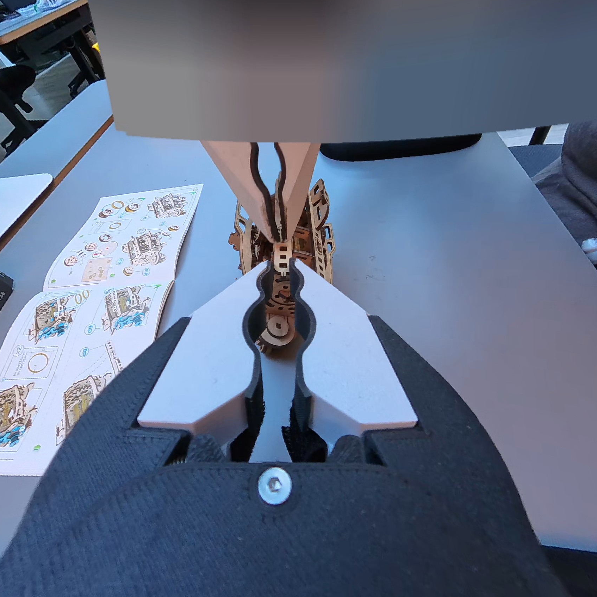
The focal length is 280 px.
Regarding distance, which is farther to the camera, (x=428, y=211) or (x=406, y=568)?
(x=428, y=211)

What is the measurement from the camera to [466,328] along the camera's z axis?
0.202m

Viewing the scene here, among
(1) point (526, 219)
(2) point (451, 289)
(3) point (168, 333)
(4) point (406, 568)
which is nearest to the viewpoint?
(4) point (406, 568)

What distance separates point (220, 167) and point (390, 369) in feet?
0.385

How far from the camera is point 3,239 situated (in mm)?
337

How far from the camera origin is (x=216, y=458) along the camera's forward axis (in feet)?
0.190

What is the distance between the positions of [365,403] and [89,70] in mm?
3584

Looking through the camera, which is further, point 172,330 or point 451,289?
point 451,289

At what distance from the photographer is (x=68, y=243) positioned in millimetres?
311

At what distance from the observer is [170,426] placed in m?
0.064

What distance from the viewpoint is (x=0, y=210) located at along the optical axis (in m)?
0.363

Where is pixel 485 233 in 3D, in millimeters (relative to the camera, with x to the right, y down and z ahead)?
(157, -56, 246)

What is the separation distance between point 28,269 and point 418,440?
400 millimetres

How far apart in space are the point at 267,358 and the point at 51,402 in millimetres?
165

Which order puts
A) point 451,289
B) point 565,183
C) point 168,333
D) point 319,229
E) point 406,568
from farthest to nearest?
1. point 565,183
2. point 451,289
3. point 319,229
4. point 168,333
5. point 406,568

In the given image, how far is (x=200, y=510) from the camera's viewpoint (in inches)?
1.88

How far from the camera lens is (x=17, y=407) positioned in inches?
8.09

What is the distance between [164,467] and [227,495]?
0.044 feet

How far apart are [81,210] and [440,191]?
1.383 feet

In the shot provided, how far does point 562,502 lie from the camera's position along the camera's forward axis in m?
0.148

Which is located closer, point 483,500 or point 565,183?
point 483,500

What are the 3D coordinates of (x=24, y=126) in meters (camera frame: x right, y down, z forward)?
(-1.845, -1.157, 1.770)

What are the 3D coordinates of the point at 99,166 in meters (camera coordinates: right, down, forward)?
(-0.303, -0.200, 0.406)
